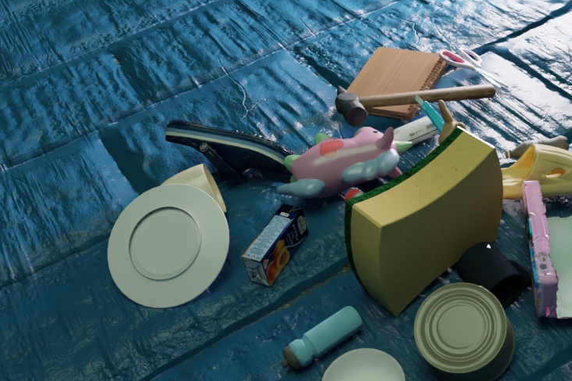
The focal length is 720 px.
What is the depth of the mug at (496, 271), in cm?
106.7
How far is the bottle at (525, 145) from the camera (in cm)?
127.0
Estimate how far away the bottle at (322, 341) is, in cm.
103.4
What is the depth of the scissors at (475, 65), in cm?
147.9
